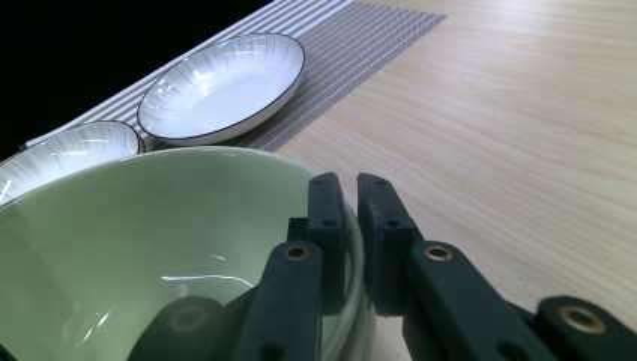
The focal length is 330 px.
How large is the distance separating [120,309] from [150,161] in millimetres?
81

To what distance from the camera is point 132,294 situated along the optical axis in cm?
17.6

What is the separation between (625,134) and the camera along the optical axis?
0.693ft

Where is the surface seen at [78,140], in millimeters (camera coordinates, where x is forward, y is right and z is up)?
(325, -239, 40)

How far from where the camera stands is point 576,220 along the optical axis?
18.3 cm

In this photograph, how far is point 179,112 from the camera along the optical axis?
36.3 centimetres

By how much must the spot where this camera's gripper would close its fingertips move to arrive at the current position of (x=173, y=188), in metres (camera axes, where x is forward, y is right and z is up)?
(0.062, -0.086, 0.004)

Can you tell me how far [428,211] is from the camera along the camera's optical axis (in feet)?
0.691

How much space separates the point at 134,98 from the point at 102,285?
0.331 meters

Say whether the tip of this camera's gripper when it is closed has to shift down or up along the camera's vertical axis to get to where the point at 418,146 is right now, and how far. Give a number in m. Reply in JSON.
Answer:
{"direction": "up", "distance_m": 0.034}

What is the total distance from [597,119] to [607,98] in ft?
0.084

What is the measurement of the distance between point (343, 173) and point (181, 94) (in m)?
0.239

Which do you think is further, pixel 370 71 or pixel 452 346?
pixel 370 71

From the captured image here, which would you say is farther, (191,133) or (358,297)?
(191,133)

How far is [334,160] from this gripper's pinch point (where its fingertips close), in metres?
0.151

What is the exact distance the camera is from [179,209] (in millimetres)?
180

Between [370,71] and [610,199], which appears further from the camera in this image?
[370,71]

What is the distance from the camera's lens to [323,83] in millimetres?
339

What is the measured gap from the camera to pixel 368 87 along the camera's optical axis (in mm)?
314

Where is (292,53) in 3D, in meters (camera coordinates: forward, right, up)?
(0.348, -0.027, 0.136)

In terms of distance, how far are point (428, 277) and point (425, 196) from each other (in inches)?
6.46

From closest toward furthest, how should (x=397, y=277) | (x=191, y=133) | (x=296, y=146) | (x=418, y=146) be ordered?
(x=397, y=277), (x=418, y=146), (x=296, y=146), (x=191, y=133)

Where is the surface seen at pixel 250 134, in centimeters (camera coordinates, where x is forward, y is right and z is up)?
(31.0, -6.4, 4.4)

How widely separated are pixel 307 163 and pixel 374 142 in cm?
5.7

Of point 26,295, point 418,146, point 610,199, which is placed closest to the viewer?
point 26,295

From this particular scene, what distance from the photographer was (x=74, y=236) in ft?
0.533

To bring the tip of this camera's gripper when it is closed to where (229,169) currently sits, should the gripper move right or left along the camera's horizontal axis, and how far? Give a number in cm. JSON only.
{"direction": "left", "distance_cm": 5.5}
